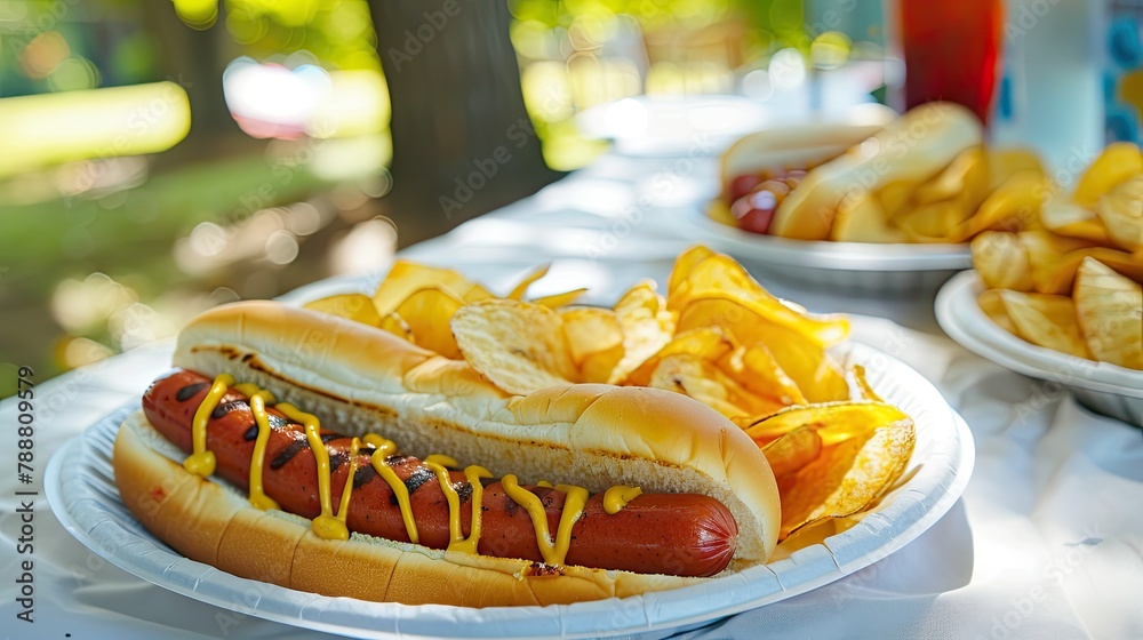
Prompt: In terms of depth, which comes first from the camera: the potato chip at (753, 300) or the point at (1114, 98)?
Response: The potato chip at (753, 300)

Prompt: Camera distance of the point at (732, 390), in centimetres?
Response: Approximately 32 cm

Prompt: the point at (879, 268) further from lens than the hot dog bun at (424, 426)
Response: Yes

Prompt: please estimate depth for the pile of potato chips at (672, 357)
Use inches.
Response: Approximately 13 in

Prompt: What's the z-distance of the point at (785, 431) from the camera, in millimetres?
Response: Approximately 298 mm

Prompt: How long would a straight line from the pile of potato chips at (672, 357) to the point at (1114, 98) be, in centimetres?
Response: Approximately 26 cm

